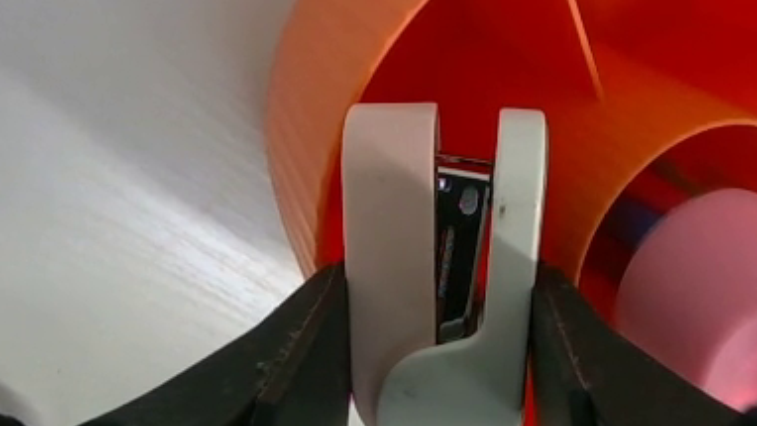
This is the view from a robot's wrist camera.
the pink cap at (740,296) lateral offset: right: 54 millimetres
